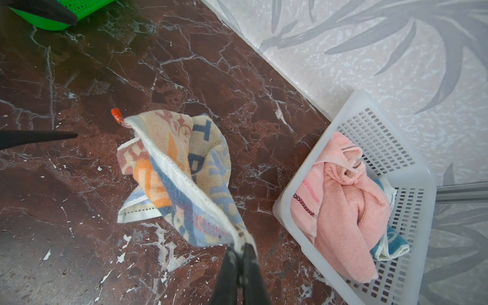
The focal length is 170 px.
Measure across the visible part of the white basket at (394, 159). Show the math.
Actual size ≈ 26.8 cm
Edges: (313, 148), (422, 272)
Size in pixels = √((422 - 313)² + (272 - 148)²) = 165 px
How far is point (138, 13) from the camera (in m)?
0.361
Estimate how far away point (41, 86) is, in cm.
26.8
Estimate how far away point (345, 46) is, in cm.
37.2
